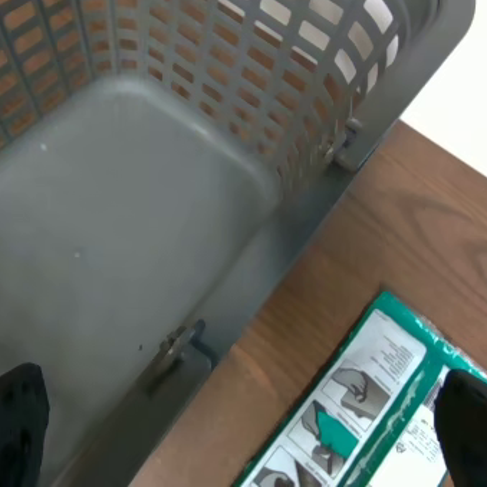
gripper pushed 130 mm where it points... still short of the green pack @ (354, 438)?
Yes
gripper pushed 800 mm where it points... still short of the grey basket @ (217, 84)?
No
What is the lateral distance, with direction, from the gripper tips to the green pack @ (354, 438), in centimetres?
Right 9.2 cm
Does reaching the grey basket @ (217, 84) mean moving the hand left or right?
Left
